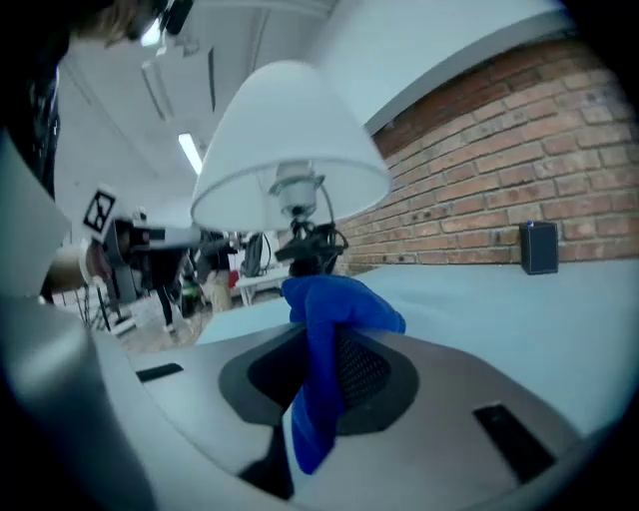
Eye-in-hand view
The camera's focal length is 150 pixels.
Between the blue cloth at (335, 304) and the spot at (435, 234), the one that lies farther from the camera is the spot at (435, 234).
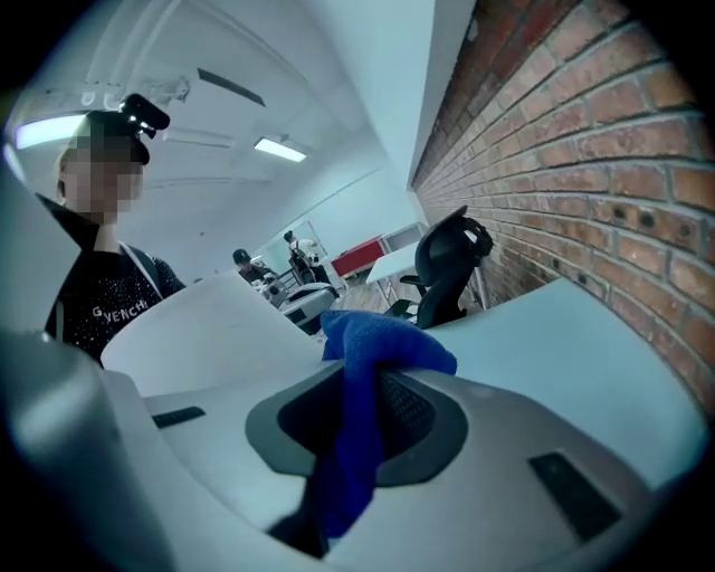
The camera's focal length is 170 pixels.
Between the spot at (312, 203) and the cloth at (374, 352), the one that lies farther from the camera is the spot at (312, 203).
